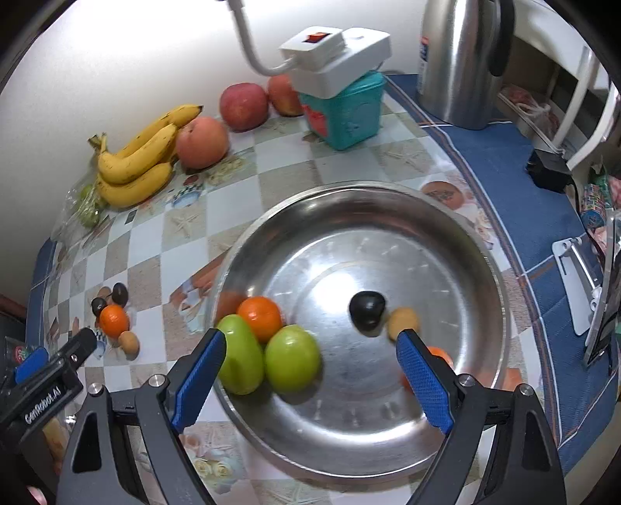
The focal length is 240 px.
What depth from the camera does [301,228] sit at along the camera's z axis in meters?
0.206

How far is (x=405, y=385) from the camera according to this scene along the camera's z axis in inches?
6.23

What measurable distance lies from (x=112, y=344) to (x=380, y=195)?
35.2cm

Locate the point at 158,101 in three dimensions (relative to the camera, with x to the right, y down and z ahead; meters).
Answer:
(-0.258, -0.283, 0.270)

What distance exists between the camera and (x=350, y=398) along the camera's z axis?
0.162 m

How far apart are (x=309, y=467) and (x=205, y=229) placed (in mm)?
244

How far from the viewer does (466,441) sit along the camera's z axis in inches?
1.61

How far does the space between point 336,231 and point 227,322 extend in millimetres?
121

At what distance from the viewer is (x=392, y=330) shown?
0.160m

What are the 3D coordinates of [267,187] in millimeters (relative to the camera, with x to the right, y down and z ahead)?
(-45, -87, 246)

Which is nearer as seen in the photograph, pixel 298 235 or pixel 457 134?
pixel 298 235

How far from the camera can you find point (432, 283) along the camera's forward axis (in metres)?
0.181

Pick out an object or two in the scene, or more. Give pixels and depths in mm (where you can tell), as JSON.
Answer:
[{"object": "white power strip", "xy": [334, 58]}, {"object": "teal box", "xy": [346, 113], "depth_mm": 200}, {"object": "small tan fruit", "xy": [403, 321], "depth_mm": 157}, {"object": "steel kettle", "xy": [462, 62]}, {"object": "orange fruit", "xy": [259, 317], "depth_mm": 166}, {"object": "black fruit", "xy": [367, 311], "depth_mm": 164}]

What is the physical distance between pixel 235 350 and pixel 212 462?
0.457ft

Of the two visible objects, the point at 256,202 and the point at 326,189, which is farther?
the point at 256,202

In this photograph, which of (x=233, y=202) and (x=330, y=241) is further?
(x=233, y=202)

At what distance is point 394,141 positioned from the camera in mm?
246

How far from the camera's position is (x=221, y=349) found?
10.6 centimetres
